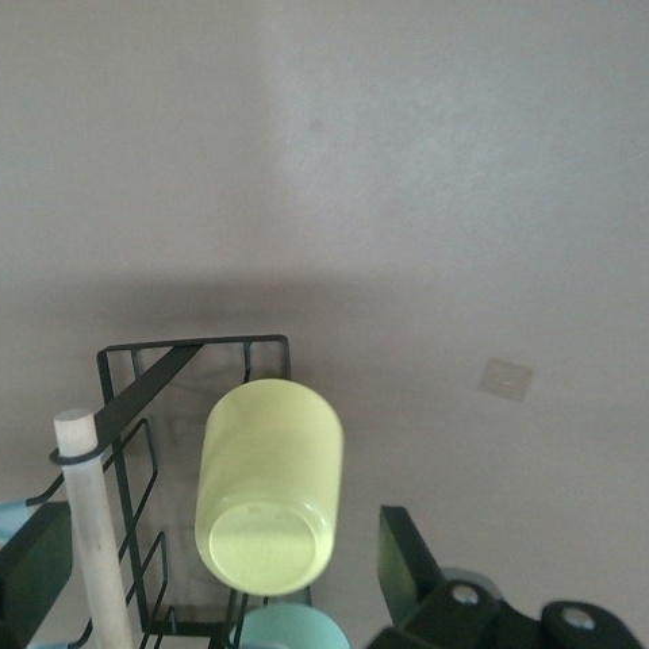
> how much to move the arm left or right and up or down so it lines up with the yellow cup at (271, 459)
Correction is 14mm right and 5mm up.
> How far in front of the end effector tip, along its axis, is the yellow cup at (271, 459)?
Looks like 38mm.
